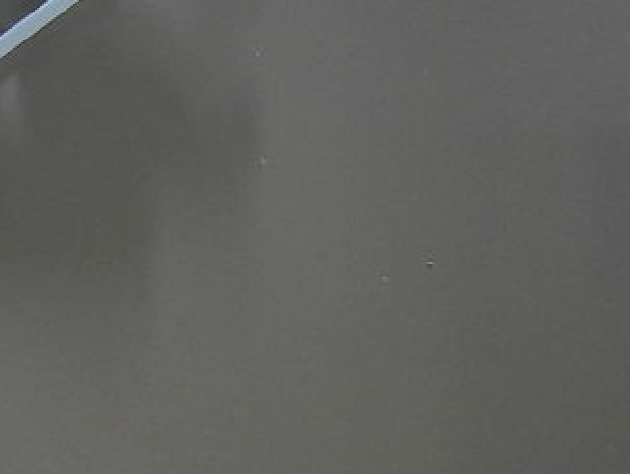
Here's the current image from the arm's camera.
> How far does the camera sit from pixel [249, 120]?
16.6 in
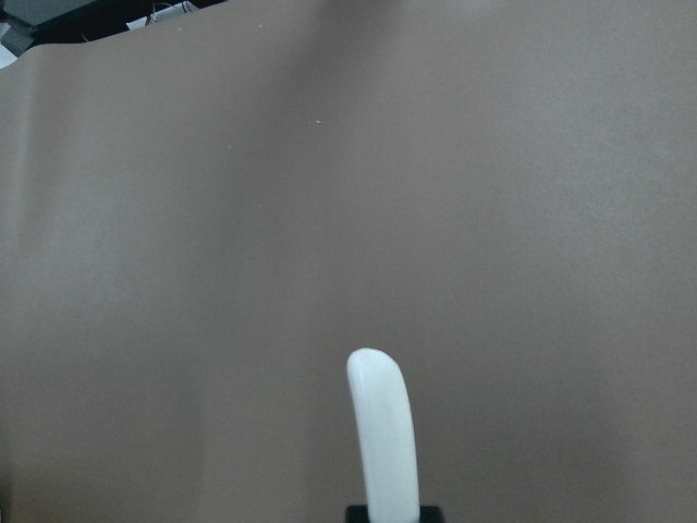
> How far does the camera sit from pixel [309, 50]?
15.8 in
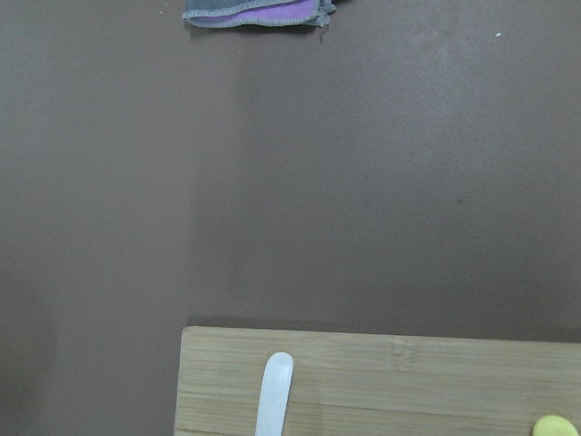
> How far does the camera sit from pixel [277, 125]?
12.4 in
